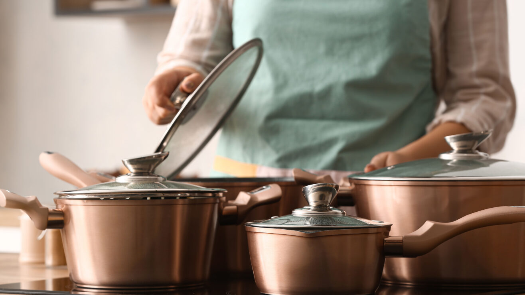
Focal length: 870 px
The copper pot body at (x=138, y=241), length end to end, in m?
Roughly 0.174 m

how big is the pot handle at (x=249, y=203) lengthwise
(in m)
Roughly 0.086 m

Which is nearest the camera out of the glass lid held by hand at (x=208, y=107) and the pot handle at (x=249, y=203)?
The pot handle

